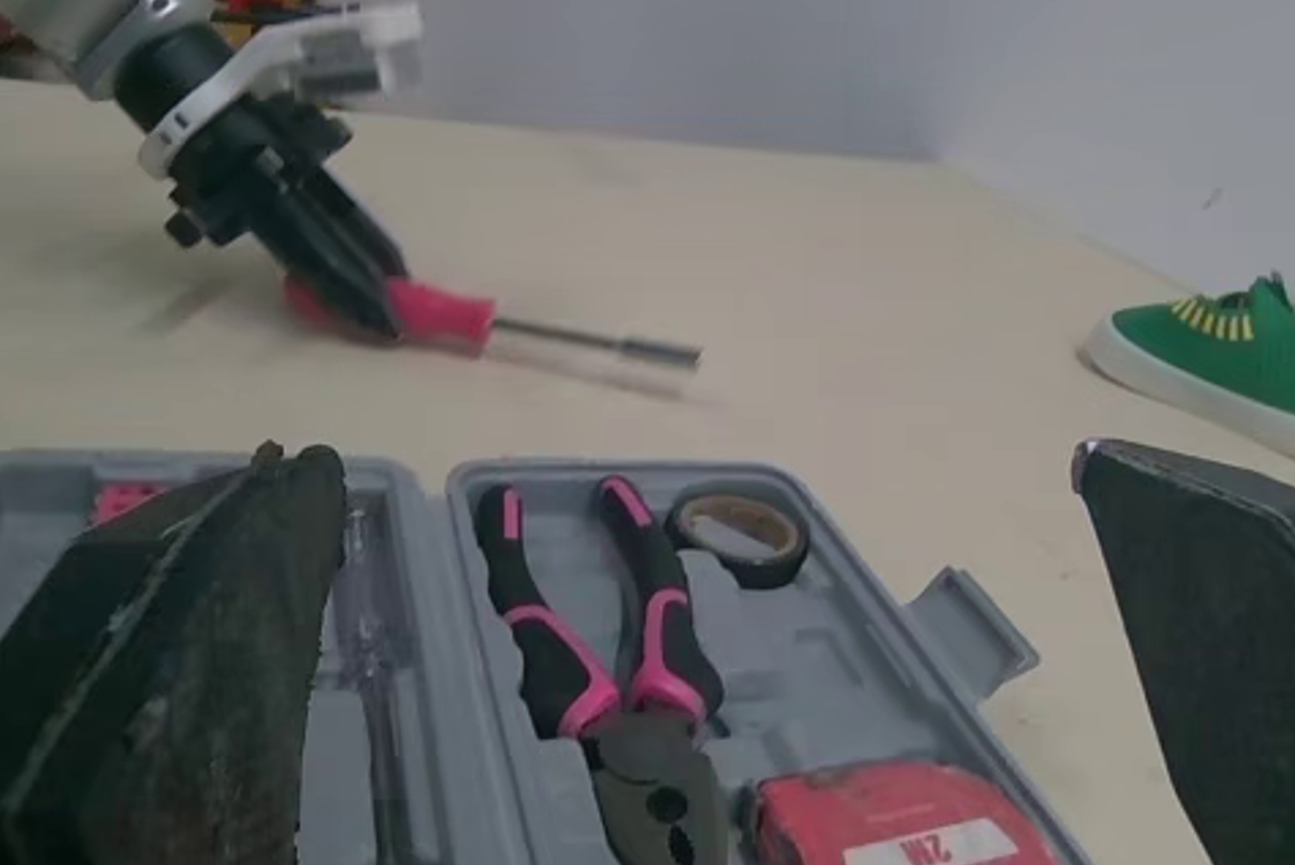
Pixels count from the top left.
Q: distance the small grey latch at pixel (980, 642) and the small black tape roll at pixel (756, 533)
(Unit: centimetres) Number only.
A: 7.8
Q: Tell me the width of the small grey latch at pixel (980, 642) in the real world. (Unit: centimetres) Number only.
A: 2.0
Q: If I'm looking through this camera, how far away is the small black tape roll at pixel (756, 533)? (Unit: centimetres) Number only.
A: 33.5
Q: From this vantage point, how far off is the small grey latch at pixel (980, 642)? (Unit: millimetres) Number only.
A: 281
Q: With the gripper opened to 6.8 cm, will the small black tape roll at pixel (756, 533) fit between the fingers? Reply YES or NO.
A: YES
